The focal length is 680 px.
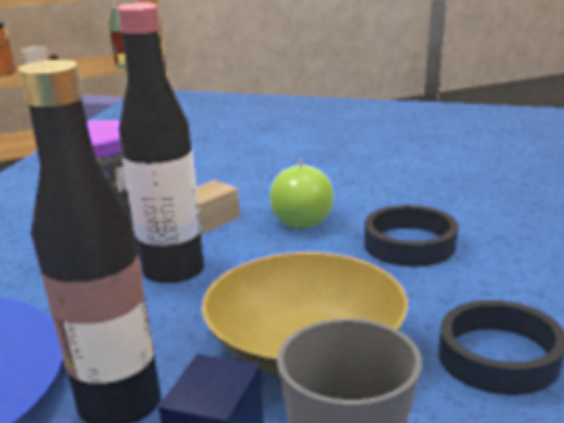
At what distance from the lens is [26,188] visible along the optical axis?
858mm

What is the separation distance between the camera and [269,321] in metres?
0.557

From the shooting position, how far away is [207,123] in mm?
1075

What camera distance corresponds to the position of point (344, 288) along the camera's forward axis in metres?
0.571

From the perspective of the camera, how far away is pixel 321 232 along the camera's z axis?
719mm

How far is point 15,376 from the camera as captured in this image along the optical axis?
495 millimetres

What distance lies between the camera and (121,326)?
0.425 metres

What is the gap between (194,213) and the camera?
2.043ft
